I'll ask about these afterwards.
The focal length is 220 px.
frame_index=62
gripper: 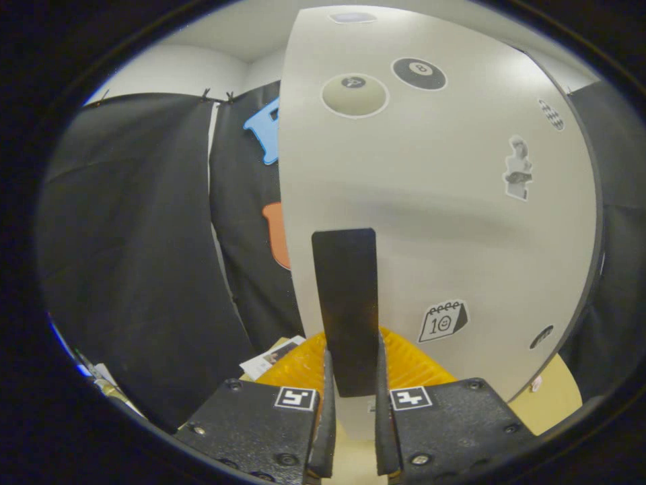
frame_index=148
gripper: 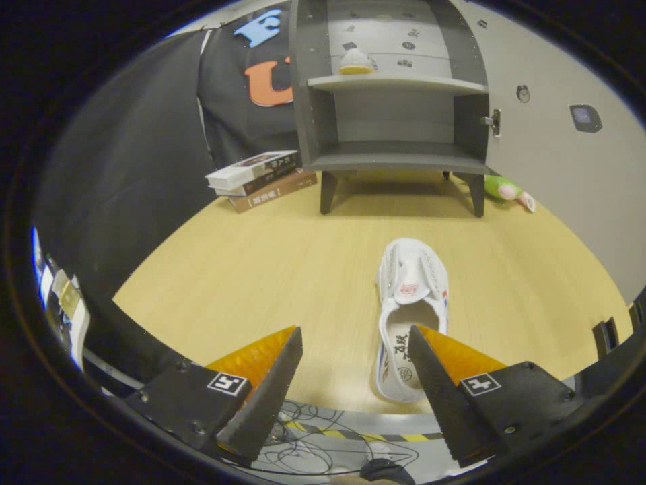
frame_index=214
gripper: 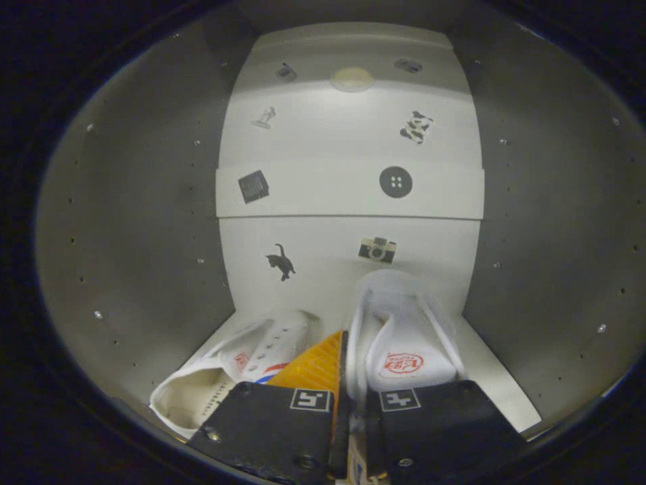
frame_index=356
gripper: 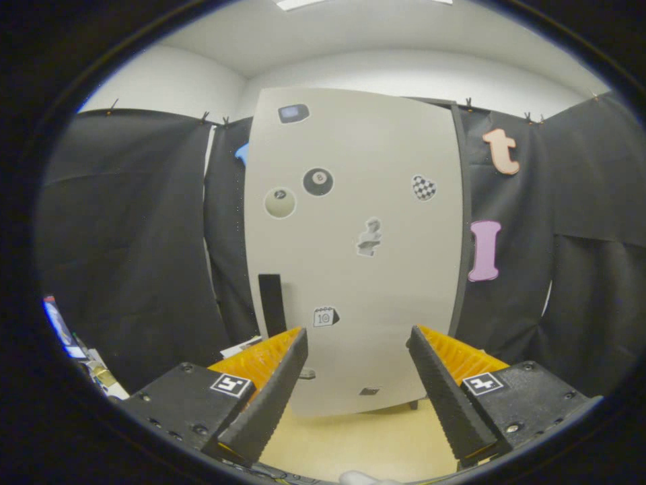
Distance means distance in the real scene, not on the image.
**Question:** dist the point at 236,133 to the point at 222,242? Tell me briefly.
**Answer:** Straight line: 74.9cm.

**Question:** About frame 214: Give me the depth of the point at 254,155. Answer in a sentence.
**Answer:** I'd estimate 26.5cm.

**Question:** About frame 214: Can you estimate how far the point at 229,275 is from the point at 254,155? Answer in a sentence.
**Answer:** They're about 19.7cm apart.

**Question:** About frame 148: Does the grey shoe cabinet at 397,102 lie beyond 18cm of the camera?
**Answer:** Yes.

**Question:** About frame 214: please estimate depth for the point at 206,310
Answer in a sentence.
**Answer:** The camera is 25.0cm from the point at 206,310.

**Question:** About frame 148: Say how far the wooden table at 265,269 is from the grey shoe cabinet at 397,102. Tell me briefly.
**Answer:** About 35.5cm apart.

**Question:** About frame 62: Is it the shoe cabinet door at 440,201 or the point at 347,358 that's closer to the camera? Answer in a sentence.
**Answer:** The point at 347,358 is nearer the lens.

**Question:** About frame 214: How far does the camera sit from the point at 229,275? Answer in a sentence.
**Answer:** It's roughly 30.7cm from the lens.

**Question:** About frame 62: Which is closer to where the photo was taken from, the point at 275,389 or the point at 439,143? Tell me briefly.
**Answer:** Looks like the point at 275,389.

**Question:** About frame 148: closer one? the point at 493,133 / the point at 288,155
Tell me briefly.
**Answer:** The point at 493,133, by the look of it.

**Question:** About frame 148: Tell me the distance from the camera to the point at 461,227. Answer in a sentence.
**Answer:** I'd say 22.2cm.

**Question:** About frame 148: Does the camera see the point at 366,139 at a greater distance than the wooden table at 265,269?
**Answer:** Yes.

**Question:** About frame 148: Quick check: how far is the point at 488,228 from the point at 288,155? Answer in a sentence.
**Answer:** I'd say 33.3cm.

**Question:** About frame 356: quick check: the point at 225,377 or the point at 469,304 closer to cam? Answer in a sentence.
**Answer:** I'd say the point at 225,377.

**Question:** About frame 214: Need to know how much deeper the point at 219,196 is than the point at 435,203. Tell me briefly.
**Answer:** About 4.0cm.

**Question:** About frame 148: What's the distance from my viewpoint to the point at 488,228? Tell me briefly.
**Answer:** Approximately 21.2cm.

